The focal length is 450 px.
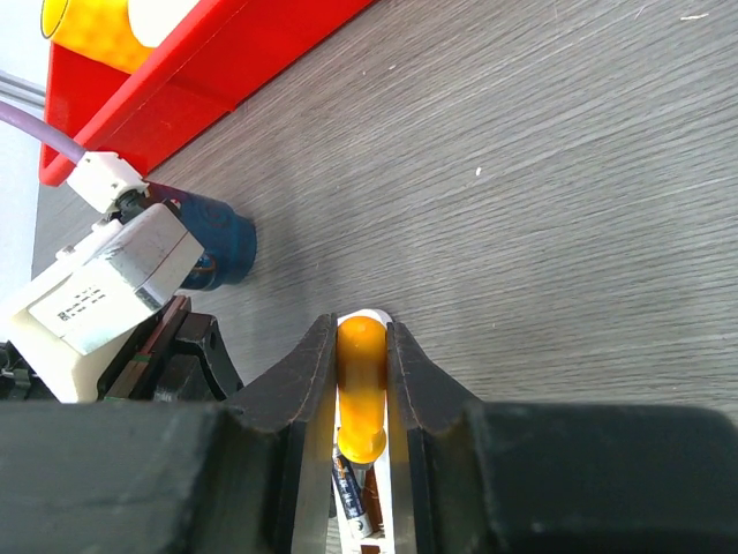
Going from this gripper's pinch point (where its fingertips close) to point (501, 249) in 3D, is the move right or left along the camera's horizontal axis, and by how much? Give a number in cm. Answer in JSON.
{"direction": "right", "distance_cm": 6.1}

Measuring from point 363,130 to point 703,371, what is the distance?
0.660 feet

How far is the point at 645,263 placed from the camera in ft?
0.540

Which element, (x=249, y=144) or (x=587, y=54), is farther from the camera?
(x=249, y=144)

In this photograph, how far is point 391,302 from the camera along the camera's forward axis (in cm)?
23.7

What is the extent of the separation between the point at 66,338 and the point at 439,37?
220 millimetres

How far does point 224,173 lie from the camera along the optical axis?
1.171 ft

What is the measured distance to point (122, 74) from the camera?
19.07 inches

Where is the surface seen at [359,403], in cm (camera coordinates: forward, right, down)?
(14.2, -0.4, 4.0)

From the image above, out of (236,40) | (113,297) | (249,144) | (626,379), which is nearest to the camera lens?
(113,297)

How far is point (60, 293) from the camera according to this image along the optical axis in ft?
0.459

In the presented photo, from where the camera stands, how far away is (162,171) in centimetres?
42.9

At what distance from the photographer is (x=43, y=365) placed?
14.8cm

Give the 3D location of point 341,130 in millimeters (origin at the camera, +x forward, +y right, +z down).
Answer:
(277, -18, -89)

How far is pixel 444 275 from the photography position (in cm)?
21.8

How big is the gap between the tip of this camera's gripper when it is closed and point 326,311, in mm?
119

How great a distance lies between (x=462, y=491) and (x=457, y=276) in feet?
0.592

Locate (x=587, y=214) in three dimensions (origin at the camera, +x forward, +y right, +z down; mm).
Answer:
(179, 87, -25)

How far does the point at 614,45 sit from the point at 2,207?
0.860 m

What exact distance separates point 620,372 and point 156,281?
6.59 inches

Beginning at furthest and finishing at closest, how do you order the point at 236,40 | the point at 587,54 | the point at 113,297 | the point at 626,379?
the point at 236,40
the point at 587,54
the point at 626,379
the point at 113,297

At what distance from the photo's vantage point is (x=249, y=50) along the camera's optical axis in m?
0.289

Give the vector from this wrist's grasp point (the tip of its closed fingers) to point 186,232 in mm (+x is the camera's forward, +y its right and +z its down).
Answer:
(19, -66, -34)

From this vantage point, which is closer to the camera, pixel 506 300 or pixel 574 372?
pixel 574 372

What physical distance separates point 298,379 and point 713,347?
5.54 inches

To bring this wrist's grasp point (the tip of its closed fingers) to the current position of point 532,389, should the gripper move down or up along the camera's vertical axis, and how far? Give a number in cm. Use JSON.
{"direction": "down", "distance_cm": 2.8}

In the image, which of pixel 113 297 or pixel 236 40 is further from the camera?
pixel 236 40
